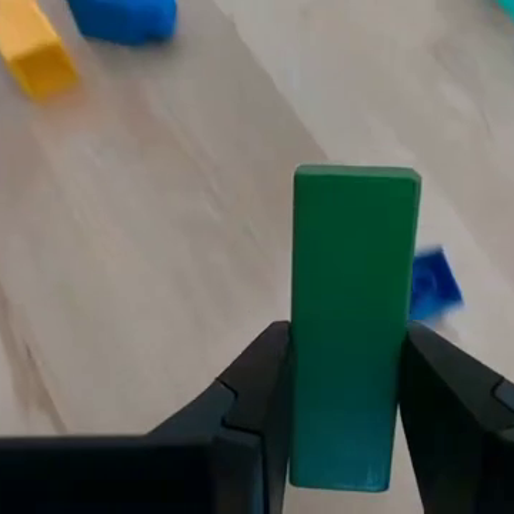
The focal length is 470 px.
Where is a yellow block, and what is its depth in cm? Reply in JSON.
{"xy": [27, 40], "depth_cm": 24.7}
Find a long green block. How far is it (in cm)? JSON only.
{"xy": [357, 202], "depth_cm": 8.6}
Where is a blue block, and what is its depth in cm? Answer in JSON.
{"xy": [124, 22], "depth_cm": 27.6}
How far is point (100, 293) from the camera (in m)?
0.23
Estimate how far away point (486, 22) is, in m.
0.33
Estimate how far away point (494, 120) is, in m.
0.30
